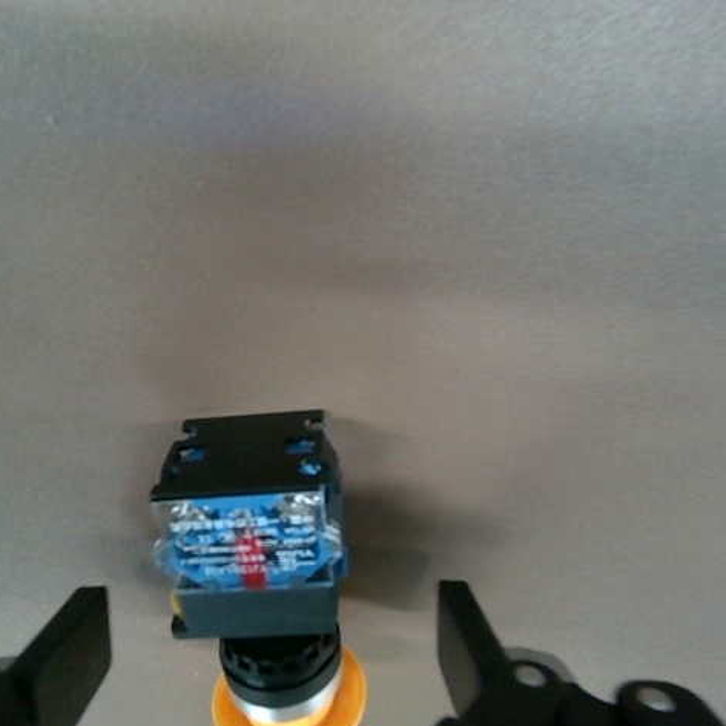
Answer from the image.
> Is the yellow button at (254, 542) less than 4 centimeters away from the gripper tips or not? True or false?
false
